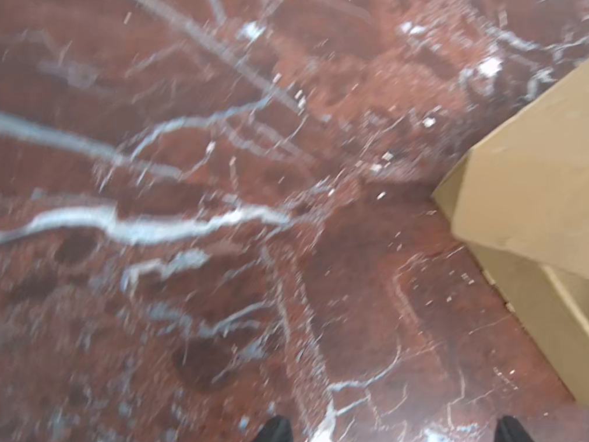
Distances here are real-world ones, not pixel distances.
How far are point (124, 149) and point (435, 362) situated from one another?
7.62 inches

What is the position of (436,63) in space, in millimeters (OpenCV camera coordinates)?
(103, -107, 267)

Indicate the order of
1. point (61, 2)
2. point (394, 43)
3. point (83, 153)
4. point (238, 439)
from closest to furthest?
point (238, 439) → point (83, 153) → point (61, 2) → point (394, 43)

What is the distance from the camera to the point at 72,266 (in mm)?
208

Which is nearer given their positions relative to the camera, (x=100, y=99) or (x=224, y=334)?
(x=224, y=334)

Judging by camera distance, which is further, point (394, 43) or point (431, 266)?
point (394, 43)

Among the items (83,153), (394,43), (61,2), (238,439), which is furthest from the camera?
(394,43)

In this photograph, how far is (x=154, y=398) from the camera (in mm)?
195

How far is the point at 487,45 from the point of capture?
280mm

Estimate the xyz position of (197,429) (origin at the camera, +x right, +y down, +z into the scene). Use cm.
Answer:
(-4.0, 8.7, 19.2)

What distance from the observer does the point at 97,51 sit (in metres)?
0.240

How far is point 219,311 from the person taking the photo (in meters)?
0.207

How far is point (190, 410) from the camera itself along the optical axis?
0.637 feet

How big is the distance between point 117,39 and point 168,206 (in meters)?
0.094

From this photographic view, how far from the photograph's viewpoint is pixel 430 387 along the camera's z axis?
204mm

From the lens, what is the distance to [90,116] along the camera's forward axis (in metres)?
0.229

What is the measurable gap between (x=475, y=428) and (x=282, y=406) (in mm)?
106

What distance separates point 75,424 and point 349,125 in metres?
0.189

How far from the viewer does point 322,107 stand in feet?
0.808

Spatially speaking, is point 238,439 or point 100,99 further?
point 100,99

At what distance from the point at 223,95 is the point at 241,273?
97mm

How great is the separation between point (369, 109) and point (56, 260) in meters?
0.177

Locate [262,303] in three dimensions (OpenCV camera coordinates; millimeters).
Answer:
(-14, 39, 210)
